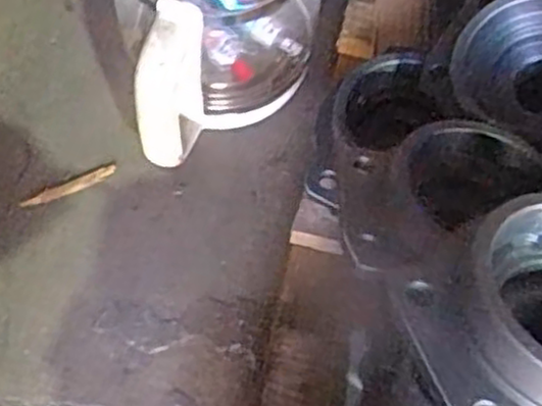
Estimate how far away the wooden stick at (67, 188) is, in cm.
61.8
